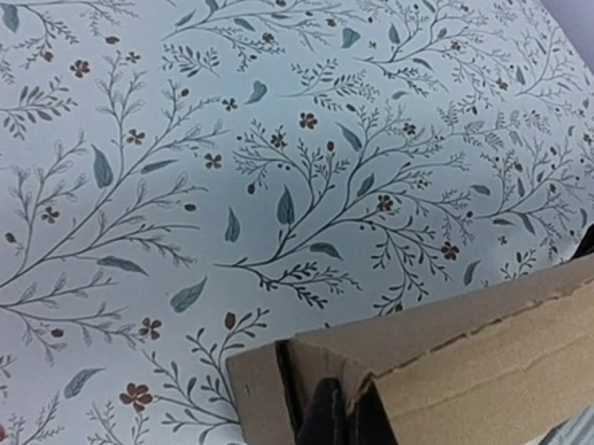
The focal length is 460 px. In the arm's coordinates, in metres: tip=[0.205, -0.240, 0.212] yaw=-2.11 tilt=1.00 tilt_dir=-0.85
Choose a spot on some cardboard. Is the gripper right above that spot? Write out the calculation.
Cardboard: at (475, 371)
Spot straight below the gripper: (345, 400)
Gap right in the picture ≈ 0.058 m
Gap up in the picture ≈ 0.006 m
Picture right, in the arm's axes = (cos(yaw), sin(yaw)) = (cos(-2.11), sin(-2.11)) = (-0.513, -0.858)
Picture up, in the arm's axes = (-sin(yaw), cos(yaw)) = (0.858, -0.513)
Move = gap right × picture right + gap up × picture up = 0.058 × (-0.513, -0.858) + 0.006 × (0.858, -0.513) = (-0.025, -0.053) m
New position = tip + move = (0.205, -0.240) + (-0.025, -0.053) = (0.180, -0.293) m
Distance to move = √((-0.025)² + (-0.053)²) = 0.059 m
Lined up (within 0.02 m)? 0.059 ≥ 0.02, so no
